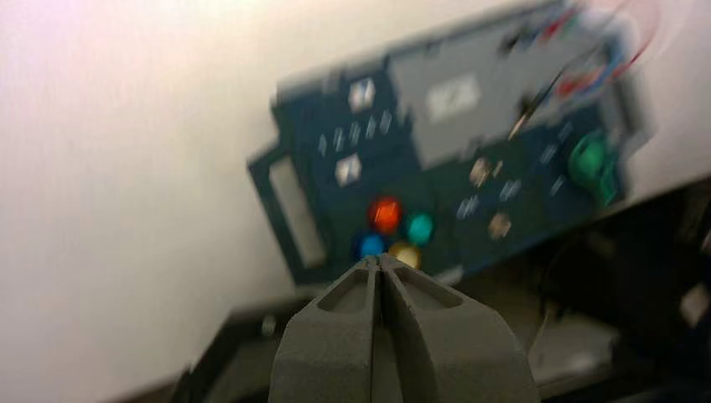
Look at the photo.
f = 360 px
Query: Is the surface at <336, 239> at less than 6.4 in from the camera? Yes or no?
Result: no
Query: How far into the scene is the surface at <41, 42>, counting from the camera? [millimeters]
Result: 346 mm
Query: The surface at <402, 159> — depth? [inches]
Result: 12.7 in
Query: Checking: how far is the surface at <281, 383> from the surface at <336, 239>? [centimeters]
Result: 24.8 cm
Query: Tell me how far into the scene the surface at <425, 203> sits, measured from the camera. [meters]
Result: 0.329 m
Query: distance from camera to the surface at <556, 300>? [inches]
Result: 26.0 in
